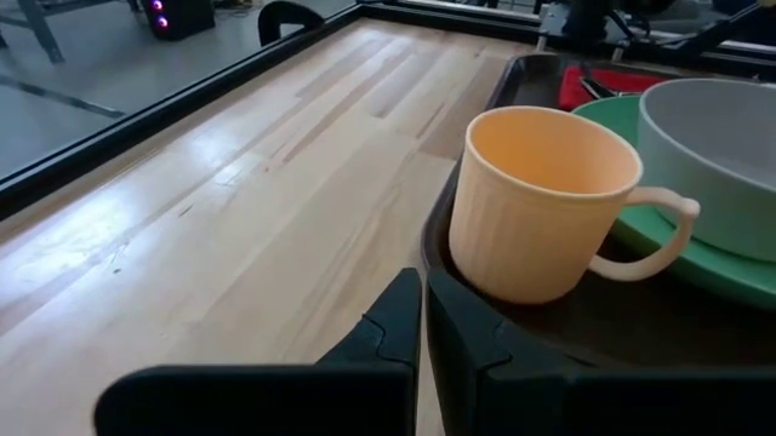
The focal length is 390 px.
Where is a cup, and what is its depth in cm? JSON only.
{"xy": [551, 168], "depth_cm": 23.7}
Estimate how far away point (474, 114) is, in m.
0.426
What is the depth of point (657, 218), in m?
0.284
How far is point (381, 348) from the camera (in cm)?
6.3
